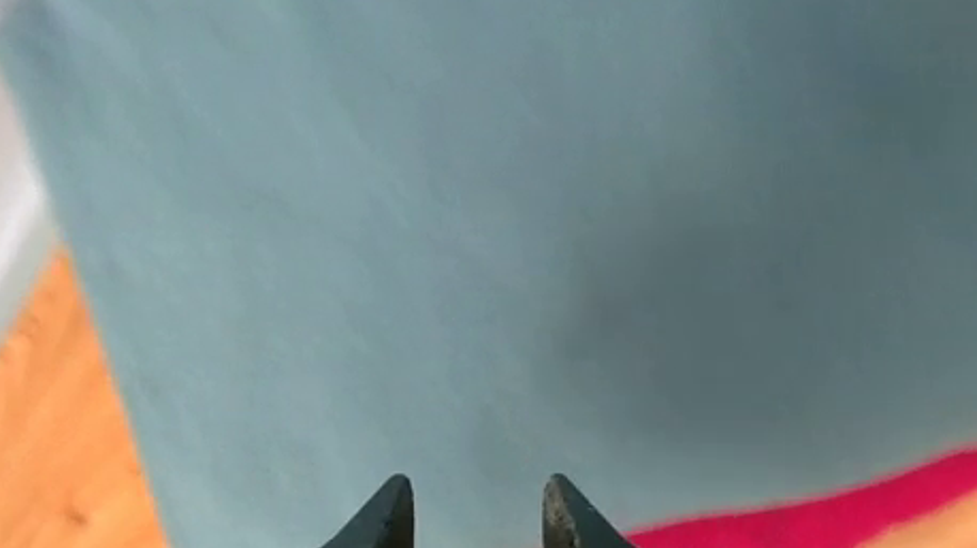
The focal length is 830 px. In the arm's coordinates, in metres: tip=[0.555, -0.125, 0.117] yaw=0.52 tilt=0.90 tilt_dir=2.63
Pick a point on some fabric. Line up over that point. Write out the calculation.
Fabric: at (711, 197)
Where the gripper would land: (618, 447)
Gap right in the image ~ 0.021 m
Gap up in the image ~ 0.058 m
Image right, in the arm's axes = (cos(yaw), sin(yaw)) = (cos(0.52), sin(0.52)) = (0.868, 0.497)
Image up, in the arm's axes = (-sin(yaw), cos(yaw)) = (-0.497, 0.868)
Move = gap right * image right + gap up * image up = 0.021 * (0.868, 0.497) + 0.058 * (-0.497, 0.868) = (-0.011, 0.061) m
Target = tip + move = (0.555, -0.125) + (-0.011, 0.061) = (0.544, -0.064) m
Length of the move = sqrt((-0.011)**2 + 0.061**2) = 0.062 m
Lined up before the move (within 0.02 m)? 0.062 >= 0.02, so no
